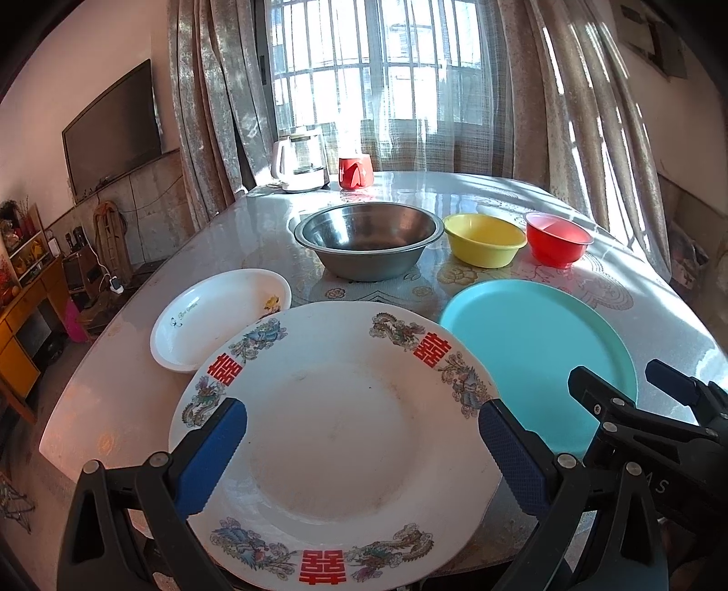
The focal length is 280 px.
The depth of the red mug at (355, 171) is 61.4 cm.
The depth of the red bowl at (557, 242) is 29.1 cm.
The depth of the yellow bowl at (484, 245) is 28.9 cm.
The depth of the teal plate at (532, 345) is 21.8 cm.
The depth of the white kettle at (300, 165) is 69.1 cm.
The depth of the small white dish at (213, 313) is 27.7 cm.
